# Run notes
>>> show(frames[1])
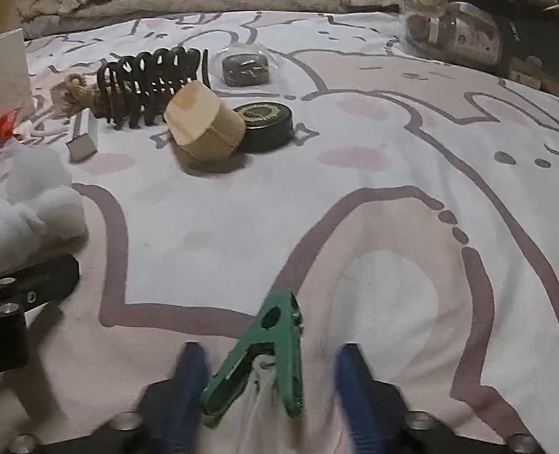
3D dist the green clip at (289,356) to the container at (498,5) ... 57.7 cm
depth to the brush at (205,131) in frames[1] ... 20.2 cm
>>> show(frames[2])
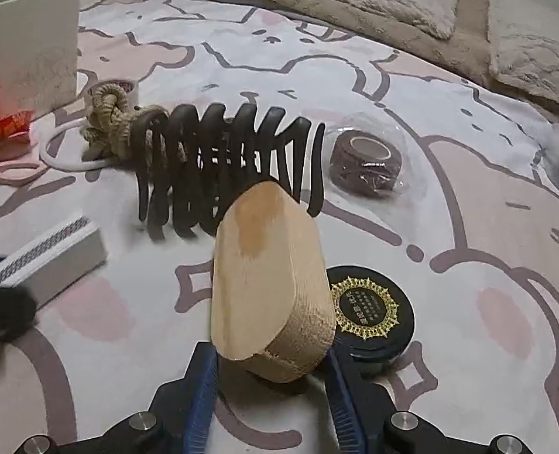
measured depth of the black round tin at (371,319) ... 13.5 cm
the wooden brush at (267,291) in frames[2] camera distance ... 11.7 cm
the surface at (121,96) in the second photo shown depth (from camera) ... 20.8 cm
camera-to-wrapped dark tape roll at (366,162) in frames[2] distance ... 22.0 cm
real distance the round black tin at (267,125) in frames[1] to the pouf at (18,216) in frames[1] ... 16.0 cm
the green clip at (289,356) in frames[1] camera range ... 10.2 cm
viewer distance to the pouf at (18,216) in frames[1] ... 14.0 cm
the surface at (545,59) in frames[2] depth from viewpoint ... 55.6 cm
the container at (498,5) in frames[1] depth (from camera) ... 39.3 cm
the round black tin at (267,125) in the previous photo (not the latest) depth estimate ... 23.3 cm
